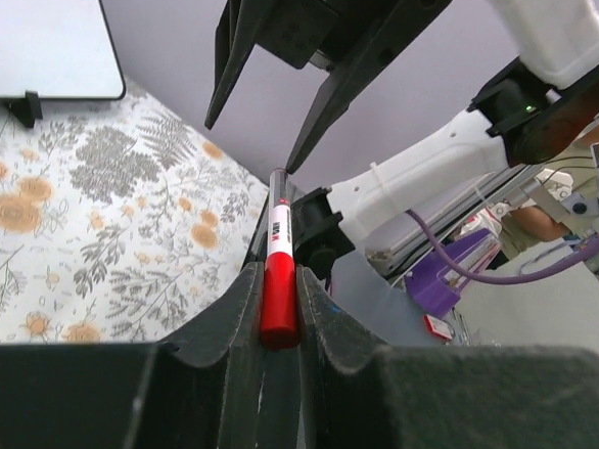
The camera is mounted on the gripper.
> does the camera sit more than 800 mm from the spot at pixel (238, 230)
Nope
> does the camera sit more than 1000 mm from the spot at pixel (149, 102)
Nope
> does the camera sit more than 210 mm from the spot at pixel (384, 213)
Yep
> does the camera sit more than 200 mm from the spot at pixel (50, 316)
Yep
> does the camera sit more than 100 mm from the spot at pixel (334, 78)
Yep
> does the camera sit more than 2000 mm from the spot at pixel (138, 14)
Nope
